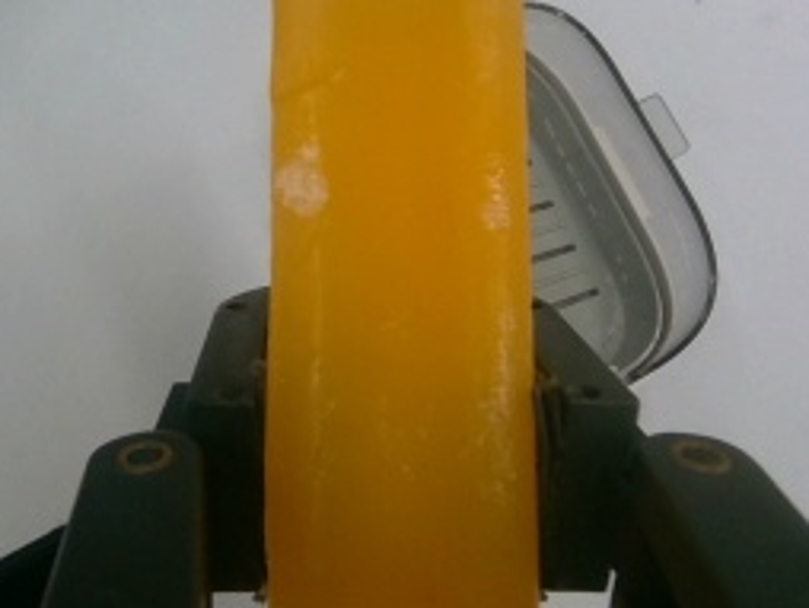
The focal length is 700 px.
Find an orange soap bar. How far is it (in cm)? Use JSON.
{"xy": [399, 367], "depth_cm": 7.5}
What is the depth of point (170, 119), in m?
0.258
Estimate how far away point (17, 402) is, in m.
0.228
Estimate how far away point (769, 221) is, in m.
0.266
